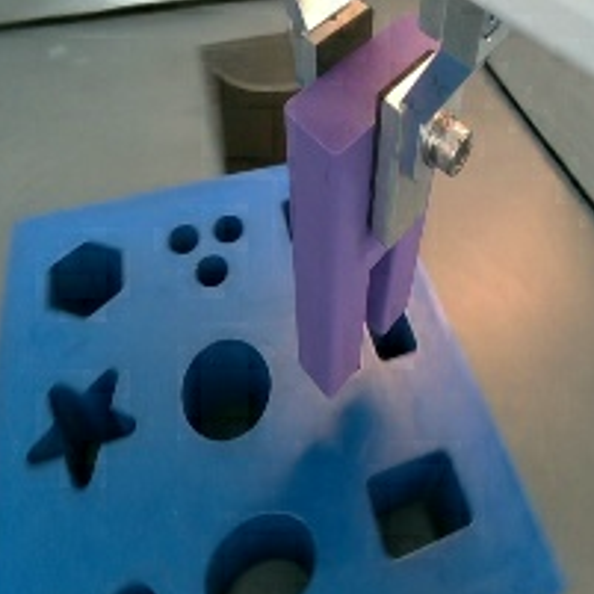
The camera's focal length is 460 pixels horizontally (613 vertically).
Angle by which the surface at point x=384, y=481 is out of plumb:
1°
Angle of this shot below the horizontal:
52°
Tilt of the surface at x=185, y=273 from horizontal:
1°
